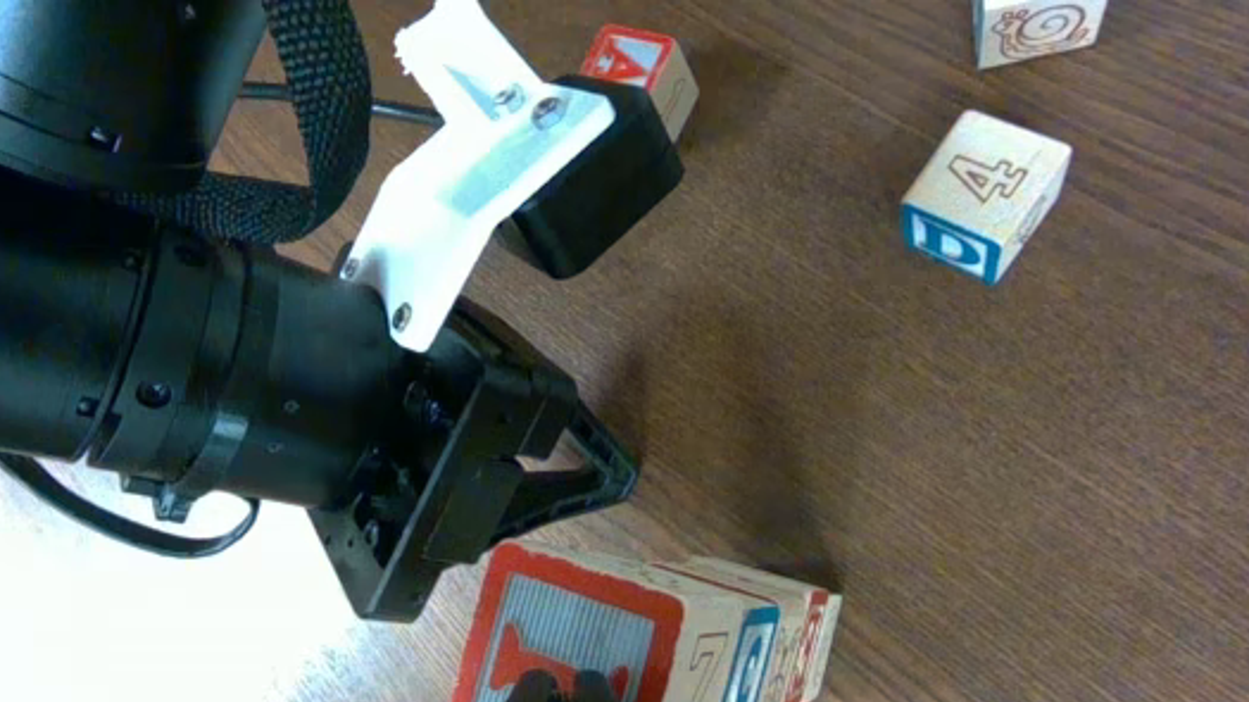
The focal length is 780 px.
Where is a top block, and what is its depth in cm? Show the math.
Pixel: (1024, 36)
Opposite edges: (976, 34), (1097, 34)
Span in pixels = 1097 - 976 = 121 px
Actual span: about 3.5 cm
Distance from the camera = focal length * actual span / span in pixels = 780 * 3.5 / 121 = 22.6 cm
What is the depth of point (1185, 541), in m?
0.20
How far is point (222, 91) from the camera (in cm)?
13.4
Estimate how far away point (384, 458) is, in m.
0.18
